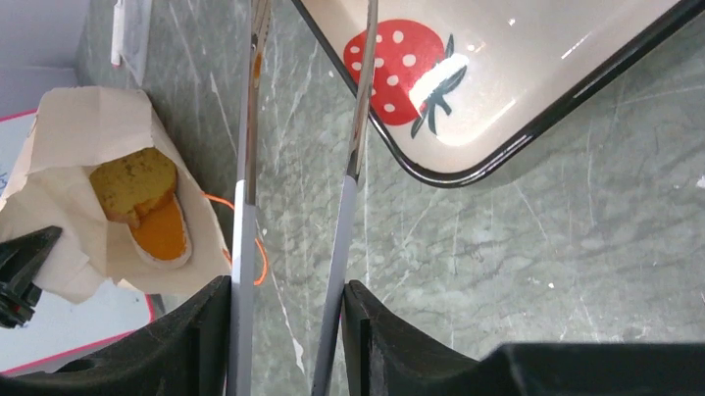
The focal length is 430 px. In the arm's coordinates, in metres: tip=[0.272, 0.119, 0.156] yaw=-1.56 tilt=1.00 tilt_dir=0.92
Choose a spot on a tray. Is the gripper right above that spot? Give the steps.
Tray: at (521, 79)
Spot straight below the gripper: (501, 212)
Error right in the picture ≈ 0.003 m
Error up in the picture ≈ 0.070 m
Picture right, in the arm's axes = (cos(yaw), sin(yaw)) = (cos(-1.56), sin(-1.56)) = (0.011, -1.000)
Picture up, in the arm's axes = (-sin(yaw), cos(yaw)) = (1.000, 0.011)
Move = error right × picture right + error up × picture up = 0.003 × (0.011, -1.000) + 0.070 × (1.000, 0.011) = (0.070, -0.002) m
Target = tip + move = (0.272, 0.119) + (0.070, -0.002) = (0.342, 0.117) m
Distance to move = √(0.070² + (-0.002)²) = 0.070 m
Lined up (within 0.02 m)? 0.070 ≥ 0.02, so no
